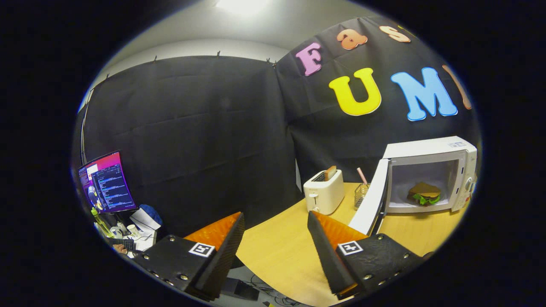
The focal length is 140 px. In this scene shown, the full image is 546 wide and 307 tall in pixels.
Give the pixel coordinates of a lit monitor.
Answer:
(107, 182)

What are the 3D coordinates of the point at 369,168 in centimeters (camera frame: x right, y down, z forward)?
(53.0, 5.9, 67.3)

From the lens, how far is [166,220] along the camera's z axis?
561 mm

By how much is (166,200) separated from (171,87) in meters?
0.82

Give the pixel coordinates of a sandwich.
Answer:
(424, 193)

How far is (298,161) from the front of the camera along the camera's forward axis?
1.11 metres

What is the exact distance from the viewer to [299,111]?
99.6cm

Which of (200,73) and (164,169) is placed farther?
(200,73)

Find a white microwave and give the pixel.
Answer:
(430, 149)

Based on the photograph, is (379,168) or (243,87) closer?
(379,168)

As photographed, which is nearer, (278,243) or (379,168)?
(379,168)

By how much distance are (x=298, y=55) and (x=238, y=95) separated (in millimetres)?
667

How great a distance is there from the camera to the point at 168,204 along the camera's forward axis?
58.8cm

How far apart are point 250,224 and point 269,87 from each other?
1.20 metres

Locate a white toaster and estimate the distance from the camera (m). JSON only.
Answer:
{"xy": [324, 191], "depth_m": 0.471}

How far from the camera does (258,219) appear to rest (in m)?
0.89

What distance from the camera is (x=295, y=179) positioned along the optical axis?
107.8cm

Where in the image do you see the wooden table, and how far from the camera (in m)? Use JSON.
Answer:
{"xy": [281, 251], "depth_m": 0.348}

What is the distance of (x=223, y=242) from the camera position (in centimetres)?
7.7

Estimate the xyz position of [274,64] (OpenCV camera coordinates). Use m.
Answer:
(-0.023, -1.074, 1.071)

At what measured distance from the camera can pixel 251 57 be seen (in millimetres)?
998

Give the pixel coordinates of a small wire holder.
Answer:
(361,194)

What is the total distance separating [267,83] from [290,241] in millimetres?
1206
